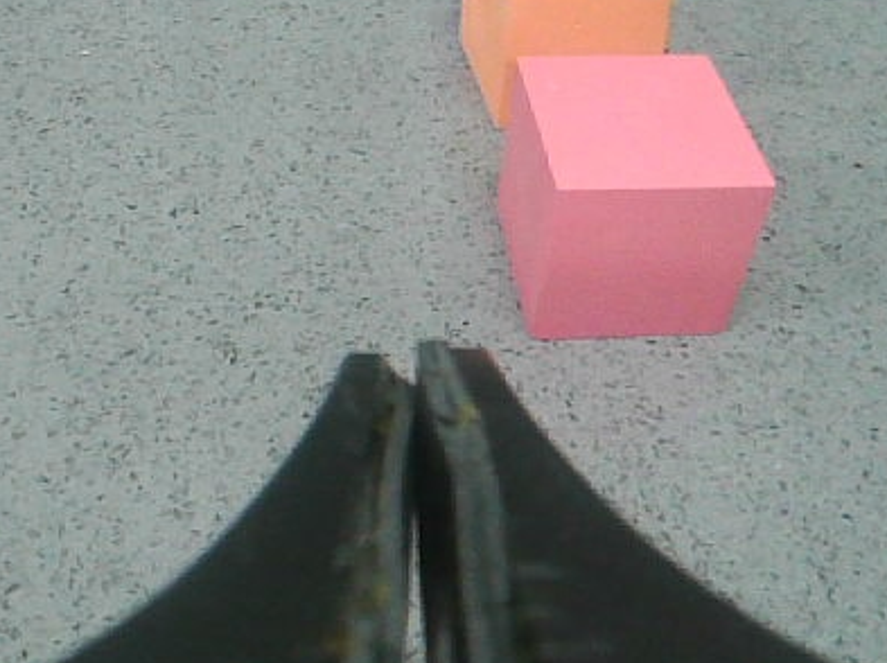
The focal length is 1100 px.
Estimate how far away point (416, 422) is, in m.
0.114
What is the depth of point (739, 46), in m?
0.452
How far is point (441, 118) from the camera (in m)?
0.406
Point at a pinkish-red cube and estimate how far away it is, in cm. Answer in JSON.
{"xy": [637, 183], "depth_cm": 29.0}
